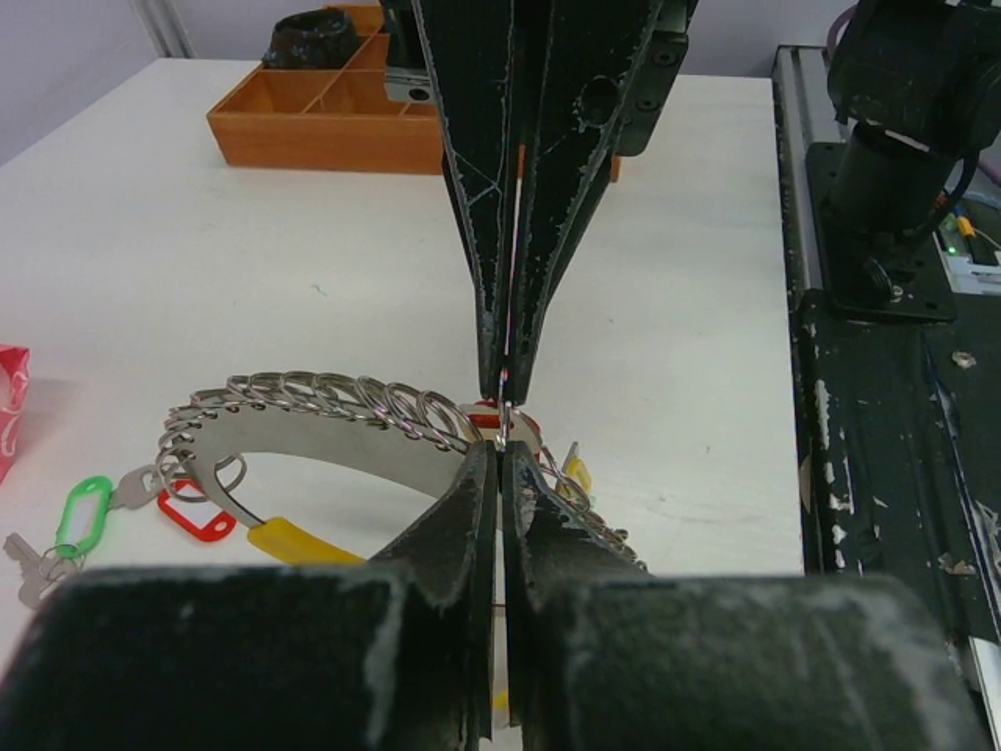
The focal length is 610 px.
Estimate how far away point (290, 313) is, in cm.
40.4
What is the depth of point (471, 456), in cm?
13.0
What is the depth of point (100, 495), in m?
0.317
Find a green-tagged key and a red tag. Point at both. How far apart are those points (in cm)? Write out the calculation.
Green-tagged key: pixel (82, 528), depth: about 30.4 cm
Red tag: pixel (204, 520), depth: about 30.3 cm
Gap across the image: about 6.3 cm
Depth gap = 30.4 - 30.3 = 0.1 cm
Total distance = sqrt(gap across the image^2 + depth gap^2) = sqrt(6.3^2 + 0.1^2) = 6.3 cm
